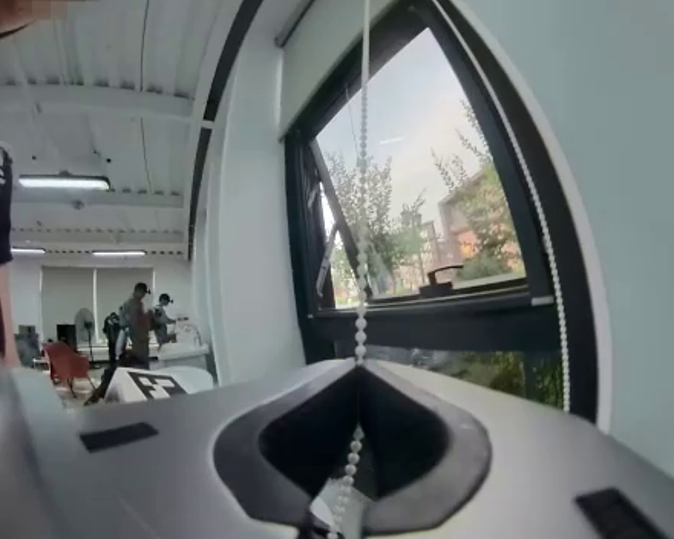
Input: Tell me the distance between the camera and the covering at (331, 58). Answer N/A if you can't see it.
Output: 0.570 m
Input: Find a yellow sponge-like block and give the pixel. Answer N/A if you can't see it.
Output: N/A
